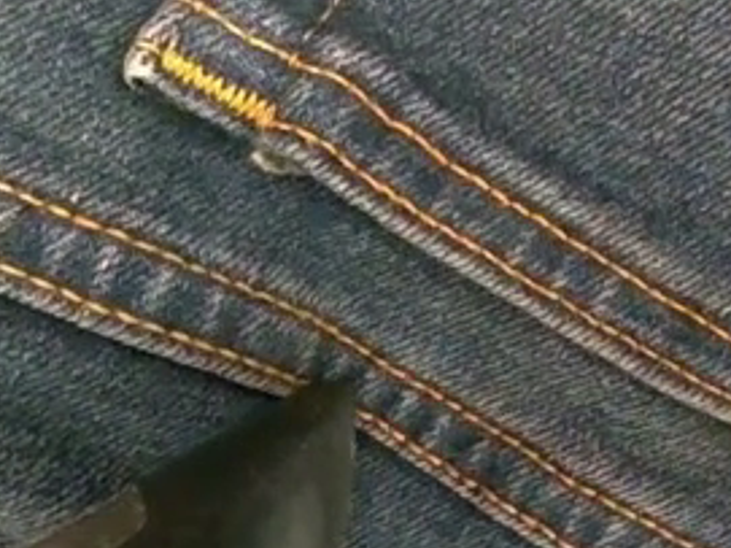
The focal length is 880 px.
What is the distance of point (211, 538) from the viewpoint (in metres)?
0.071

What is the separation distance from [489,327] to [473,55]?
0.106 ft

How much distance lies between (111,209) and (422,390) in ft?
0.138

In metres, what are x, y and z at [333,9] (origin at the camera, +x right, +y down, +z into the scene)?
(-0.003, -0.029, 0.099)

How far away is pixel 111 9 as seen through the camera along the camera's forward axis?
101 mm

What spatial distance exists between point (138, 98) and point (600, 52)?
52 millimetres

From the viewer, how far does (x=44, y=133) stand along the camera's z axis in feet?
0.342

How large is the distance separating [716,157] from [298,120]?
49mm

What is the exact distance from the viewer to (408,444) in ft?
0.356

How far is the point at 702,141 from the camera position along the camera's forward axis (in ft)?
0.321

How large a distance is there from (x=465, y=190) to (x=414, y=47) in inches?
0.67

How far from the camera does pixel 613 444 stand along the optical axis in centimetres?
10.8

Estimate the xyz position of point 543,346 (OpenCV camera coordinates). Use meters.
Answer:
(0.022, 0.009, 0.105)

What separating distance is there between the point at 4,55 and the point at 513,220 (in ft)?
0.196

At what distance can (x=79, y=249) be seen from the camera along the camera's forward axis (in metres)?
0.105

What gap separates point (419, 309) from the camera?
0.347 feet

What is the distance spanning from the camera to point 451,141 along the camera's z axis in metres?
0.100

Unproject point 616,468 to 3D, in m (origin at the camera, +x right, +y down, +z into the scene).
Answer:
(0.032, 0.025, 0.108)
